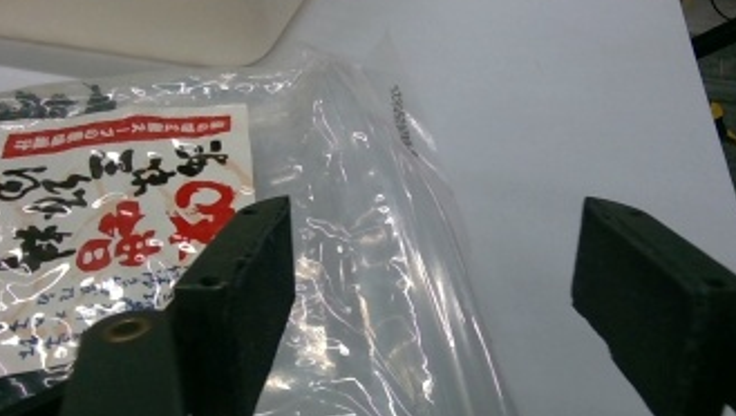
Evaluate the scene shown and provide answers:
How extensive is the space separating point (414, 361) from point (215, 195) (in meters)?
0.08

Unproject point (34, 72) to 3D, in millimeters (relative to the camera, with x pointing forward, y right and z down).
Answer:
(251, -168, -69)

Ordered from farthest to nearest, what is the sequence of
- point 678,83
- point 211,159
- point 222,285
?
point 678,83, point 211,159, point 222,285

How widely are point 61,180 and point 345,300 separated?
0.10 meters

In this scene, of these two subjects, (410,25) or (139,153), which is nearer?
(139,153)

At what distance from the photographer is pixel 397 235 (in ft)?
0.60

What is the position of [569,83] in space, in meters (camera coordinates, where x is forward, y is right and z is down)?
(0.234, 0.100, -0.061)

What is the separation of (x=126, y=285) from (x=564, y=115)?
19.0 cm

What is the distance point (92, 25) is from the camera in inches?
9.32

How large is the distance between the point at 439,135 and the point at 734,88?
1.36 metres

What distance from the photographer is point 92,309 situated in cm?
13.9

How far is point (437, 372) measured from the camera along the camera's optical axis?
14.9 centimetres

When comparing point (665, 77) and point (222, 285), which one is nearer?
point (222, 285)

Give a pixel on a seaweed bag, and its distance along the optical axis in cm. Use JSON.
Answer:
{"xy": [88, 222], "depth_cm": 15.4}

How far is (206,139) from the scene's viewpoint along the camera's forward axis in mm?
179

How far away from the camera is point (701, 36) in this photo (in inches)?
43.11

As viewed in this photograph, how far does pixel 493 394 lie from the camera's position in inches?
5.72

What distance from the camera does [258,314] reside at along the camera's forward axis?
0.259 feet
